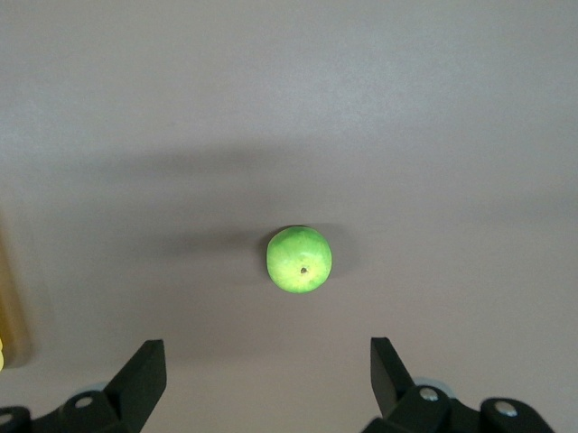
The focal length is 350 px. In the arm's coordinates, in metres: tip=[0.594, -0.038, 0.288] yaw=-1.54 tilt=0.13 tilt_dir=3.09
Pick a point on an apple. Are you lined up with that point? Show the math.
Apple: pixel (298, 258)
Where the gripper would land: (282, 209)
Error right in the picture ≈ 0.019 m
Error up in the picture ≈ -0.043 m
Picture right, in the arm's axes = (cos(yaw), sin(yaw)) = (cos(-1.54), sin(-1.54)) = (0.031, -1.000)
Picture up, in the arm's axes = (-sin(yaw), cos(yaw)) = (1.000, 0.031)
Move = error right × picture right + error up × picture up = 0.019 × (0.031, -1.000) + (-0.043) × (1.000, 0.031) = (-0.042, -0.020) m
Target = tip + move = (0.594, -0.038) + (-0.042, -0.020) = (0.552, -0.058) m
Length of the move = √((-0.042)² + (-0.020)²) = 0.047 m
Lined up (within 0.02 m)? 0.047 ≥ 0.02, so no
